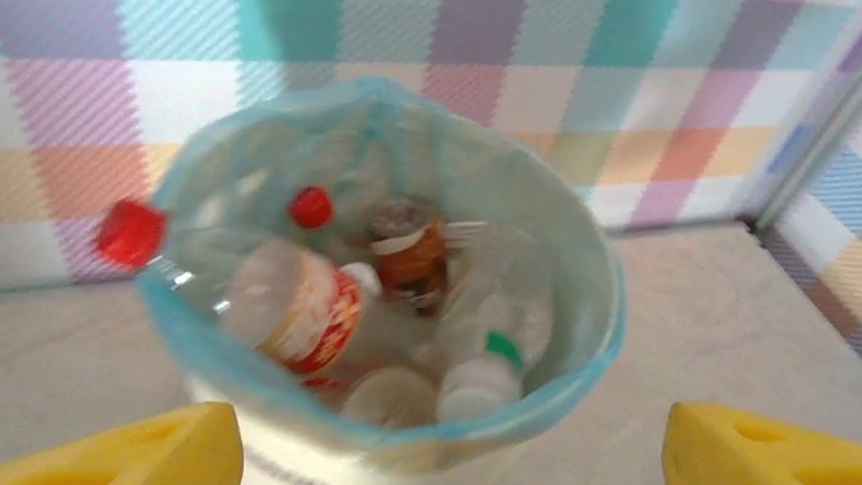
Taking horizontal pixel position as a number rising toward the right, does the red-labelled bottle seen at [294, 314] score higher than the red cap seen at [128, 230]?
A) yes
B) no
A)
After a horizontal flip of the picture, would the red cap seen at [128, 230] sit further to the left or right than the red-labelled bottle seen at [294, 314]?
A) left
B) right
B)
